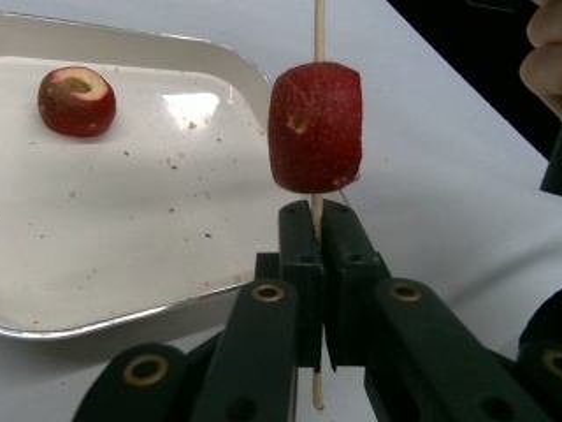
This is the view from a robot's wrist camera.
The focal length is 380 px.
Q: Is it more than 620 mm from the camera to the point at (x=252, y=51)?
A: Nope.
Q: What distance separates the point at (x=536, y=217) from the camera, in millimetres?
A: About 304 mm.
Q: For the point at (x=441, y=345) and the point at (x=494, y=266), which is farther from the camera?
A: The point at (x=494, y=266).
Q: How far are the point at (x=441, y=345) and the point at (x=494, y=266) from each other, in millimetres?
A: About 212 mm.
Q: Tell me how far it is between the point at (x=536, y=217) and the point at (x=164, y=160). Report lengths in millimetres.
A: About 290 mm.
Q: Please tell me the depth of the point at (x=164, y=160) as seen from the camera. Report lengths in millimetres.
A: About 171 mm.
